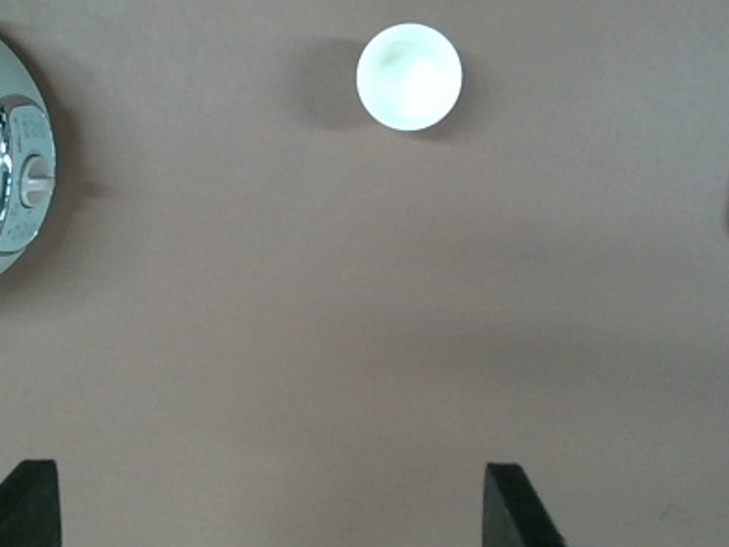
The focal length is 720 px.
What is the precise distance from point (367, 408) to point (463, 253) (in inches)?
6.45

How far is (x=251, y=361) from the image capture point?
648mm

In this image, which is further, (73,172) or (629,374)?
(629,374)

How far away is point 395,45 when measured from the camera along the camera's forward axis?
532mm

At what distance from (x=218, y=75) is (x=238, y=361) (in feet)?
0.828

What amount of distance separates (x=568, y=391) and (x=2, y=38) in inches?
23.00

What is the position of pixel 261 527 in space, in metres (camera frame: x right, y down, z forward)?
(-0.097, 0.235, 0.679)

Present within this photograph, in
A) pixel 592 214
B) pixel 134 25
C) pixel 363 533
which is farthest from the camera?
pixel 363 533

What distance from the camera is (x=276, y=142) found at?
611 millimetres

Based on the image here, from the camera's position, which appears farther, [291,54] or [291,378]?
[291,378]

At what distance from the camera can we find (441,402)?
2.174ft

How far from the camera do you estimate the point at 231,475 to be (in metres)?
0.668

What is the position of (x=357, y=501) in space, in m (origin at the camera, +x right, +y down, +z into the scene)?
(-0.007, 0.209, 0.678)

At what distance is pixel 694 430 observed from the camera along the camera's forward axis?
26.71 inches

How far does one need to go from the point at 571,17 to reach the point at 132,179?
39.8 cm

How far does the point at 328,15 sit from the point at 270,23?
0.049m

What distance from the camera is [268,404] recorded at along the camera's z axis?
656 millimetres

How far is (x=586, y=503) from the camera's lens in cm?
68.8

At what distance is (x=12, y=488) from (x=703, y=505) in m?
0.694

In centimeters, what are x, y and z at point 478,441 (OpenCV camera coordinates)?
(10.2, 15.2, 67.1)

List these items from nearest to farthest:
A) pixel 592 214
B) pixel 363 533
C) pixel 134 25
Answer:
pixel 134 25 → pixel 592 214 → pixel 363 533

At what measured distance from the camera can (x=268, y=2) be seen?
58.8cm

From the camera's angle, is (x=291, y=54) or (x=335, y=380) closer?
(x=291, y=54)
